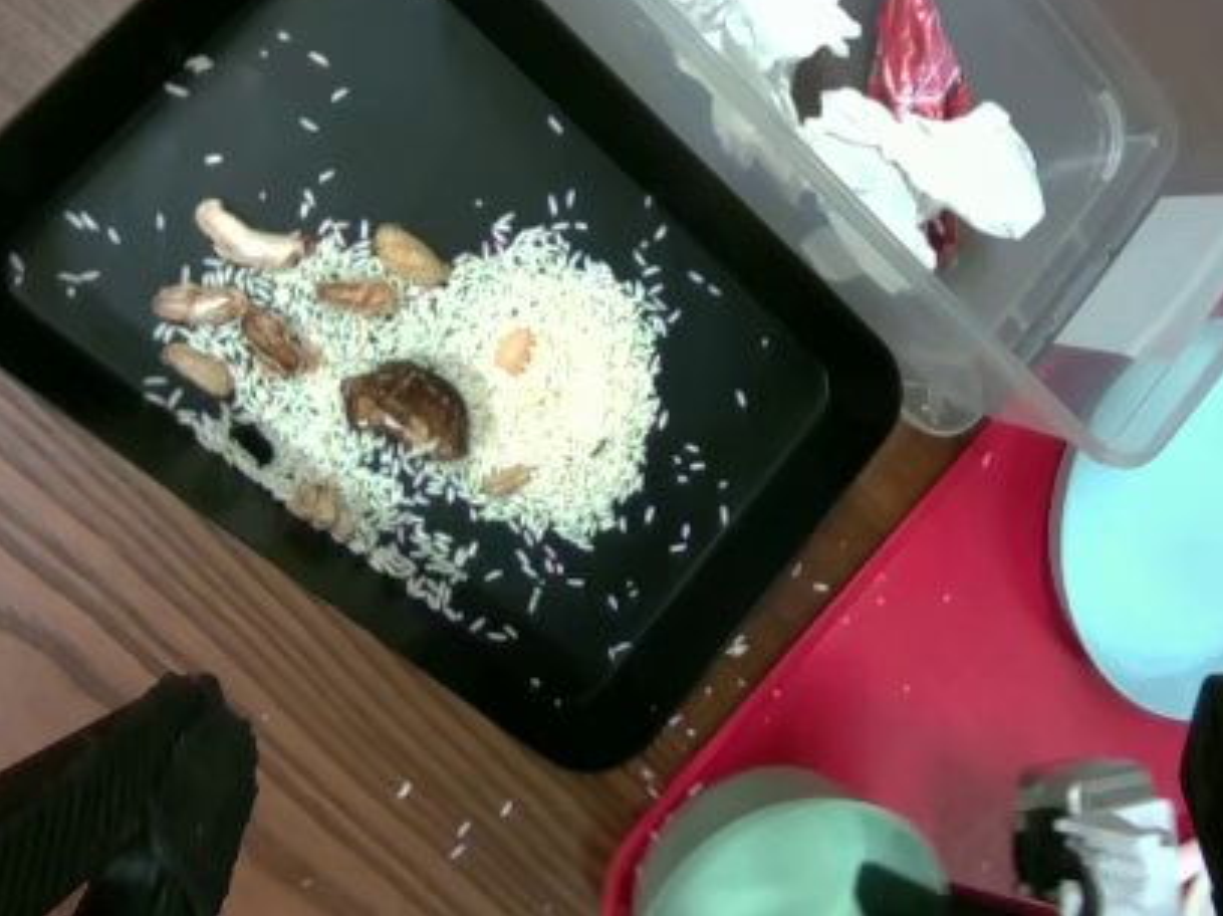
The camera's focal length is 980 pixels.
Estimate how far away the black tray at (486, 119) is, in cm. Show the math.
True span: about 27.2 cm
Edges: (109, 31), (721, 642)
Span in pixels = sqrt((721 - 109)^2 + (642 - 31)^2) = 865 px
Depth = focal length * true span / span in pixels = 980 * 27.2 / 865 = 30.8 cm
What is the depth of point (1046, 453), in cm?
43.1
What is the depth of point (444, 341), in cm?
33.7
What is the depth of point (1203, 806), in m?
0.09
